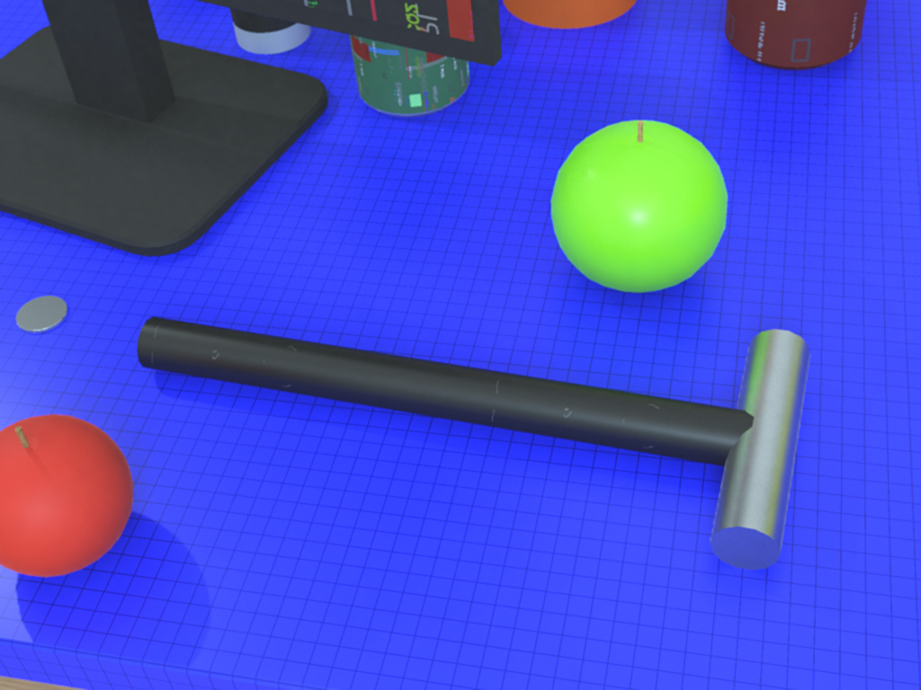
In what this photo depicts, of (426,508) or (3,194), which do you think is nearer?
(426,508)

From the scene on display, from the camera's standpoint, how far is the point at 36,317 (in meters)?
0.644

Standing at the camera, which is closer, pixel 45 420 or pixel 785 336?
pixel 45 420

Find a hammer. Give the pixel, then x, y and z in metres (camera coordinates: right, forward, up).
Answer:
[544, 410], at (0.036, 0.547, -0.028)

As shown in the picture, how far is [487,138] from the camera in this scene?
28.55 inches

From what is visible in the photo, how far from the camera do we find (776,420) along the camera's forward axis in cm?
52.7

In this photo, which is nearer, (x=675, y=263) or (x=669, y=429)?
(x=669, y=429)

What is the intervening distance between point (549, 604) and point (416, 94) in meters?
0.338

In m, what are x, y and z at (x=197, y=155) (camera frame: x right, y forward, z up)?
(-0.146, 0.718, 0.105)

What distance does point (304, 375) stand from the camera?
57.5 cm

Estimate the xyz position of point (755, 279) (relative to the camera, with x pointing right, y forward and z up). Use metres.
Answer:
(0.143, 0.625, 0.032)

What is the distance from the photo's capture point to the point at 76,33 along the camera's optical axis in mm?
723

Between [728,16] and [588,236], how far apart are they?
24.5 cm

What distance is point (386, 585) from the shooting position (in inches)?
20.31

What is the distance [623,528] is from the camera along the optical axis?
526mm

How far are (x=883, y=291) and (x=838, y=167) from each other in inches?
3.83

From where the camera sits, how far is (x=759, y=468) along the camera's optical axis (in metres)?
0.509

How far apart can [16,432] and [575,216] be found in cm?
25.8
